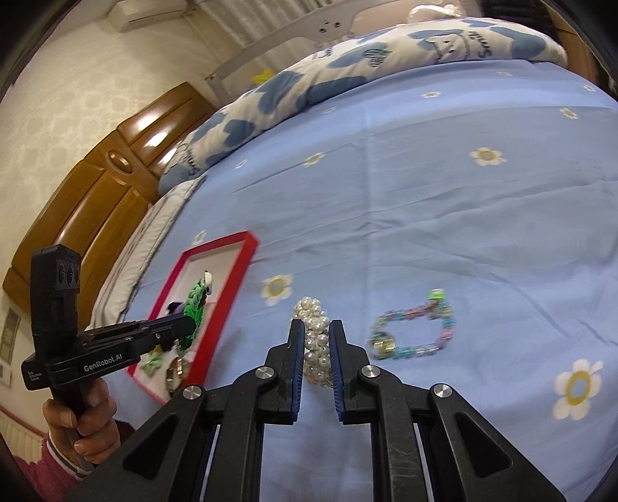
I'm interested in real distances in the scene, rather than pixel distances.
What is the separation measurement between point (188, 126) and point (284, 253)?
1501 millimetres

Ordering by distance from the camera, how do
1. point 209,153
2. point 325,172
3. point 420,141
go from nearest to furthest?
point 420,141
point 325,172
point 209,153

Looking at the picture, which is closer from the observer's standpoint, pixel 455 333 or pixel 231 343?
pixel 455 333

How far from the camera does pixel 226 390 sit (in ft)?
0.226

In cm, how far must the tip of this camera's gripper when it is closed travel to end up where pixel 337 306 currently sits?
10.4

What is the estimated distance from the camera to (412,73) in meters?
0.516

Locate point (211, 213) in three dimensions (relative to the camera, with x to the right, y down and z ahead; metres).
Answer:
(-0.268, -0.136, 0.570)

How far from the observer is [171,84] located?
1121 millimetres

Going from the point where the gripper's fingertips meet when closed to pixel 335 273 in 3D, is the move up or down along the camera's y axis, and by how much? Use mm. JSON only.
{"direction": "up", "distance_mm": 28}

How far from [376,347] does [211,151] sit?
0.977 meters

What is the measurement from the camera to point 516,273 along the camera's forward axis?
15.1 cm

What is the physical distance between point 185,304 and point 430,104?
0.565 meters

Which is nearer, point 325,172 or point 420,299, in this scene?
point 420,299

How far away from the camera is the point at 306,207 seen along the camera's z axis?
36.2 centimetres

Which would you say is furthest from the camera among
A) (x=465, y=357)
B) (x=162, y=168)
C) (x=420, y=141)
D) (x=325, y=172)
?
(x=162, y=168)

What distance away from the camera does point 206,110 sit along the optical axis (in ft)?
4.417

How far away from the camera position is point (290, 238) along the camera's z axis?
1.106ft

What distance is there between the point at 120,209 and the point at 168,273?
2.435 feet

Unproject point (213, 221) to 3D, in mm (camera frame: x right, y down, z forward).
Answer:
(-244, -107, 533)

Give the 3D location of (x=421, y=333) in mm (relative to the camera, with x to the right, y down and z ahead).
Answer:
(87, 55, 173)

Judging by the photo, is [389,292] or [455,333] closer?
[455,333]

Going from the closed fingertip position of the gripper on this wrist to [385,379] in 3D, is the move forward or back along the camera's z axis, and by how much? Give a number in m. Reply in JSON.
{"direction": "back", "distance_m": 0.060}

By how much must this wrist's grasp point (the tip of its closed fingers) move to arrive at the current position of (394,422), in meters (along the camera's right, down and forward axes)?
(0.020, 0.005, -0.079)

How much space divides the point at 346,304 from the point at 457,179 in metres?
0.207

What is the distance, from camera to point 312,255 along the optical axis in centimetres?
29.3

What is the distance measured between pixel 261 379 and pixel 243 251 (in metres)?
0.291

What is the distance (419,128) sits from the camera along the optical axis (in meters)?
0.345
